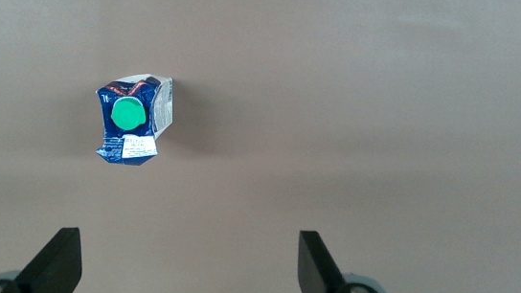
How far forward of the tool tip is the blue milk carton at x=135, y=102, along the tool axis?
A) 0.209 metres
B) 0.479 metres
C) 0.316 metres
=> A
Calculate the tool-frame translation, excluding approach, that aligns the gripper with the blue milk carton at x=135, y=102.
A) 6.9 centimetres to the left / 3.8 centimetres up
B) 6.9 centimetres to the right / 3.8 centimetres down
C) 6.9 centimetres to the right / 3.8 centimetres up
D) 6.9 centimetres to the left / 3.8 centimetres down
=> A
